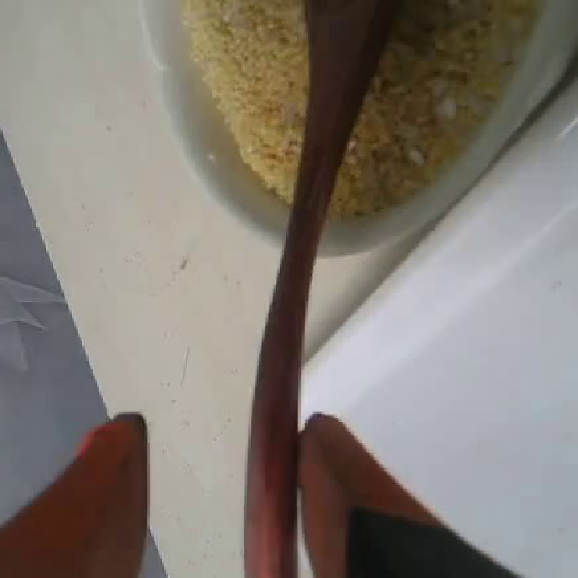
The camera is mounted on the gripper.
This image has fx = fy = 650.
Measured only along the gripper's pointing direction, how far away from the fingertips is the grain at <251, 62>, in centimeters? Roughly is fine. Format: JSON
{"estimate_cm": 7}
